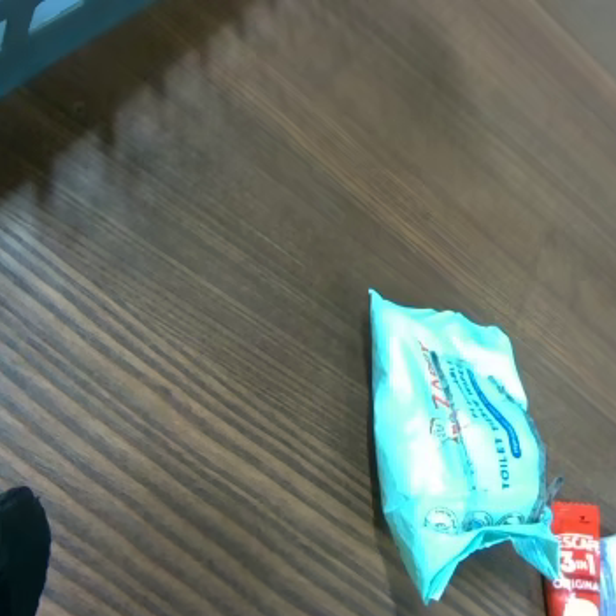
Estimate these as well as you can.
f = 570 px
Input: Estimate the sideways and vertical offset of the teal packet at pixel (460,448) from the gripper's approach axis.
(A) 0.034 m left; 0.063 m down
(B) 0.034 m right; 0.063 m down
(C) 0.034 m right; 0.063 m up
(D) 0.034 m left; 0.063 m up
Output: B
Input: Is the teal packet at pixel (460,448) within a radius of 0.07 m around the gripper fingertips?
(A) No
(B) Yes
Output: A
